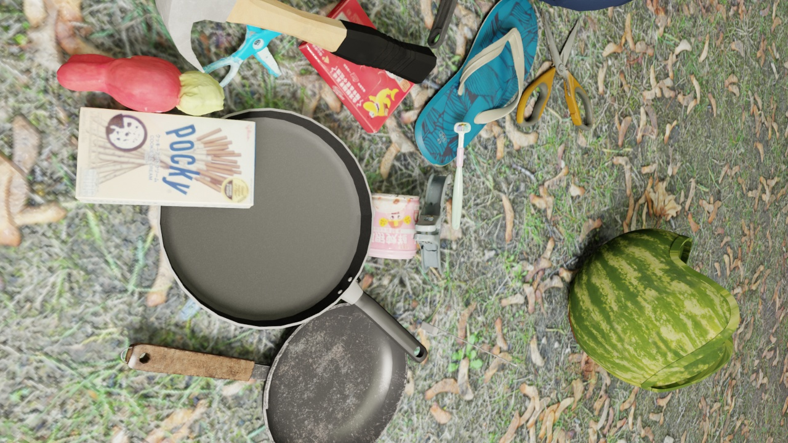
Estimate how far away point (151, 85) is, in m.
0.471
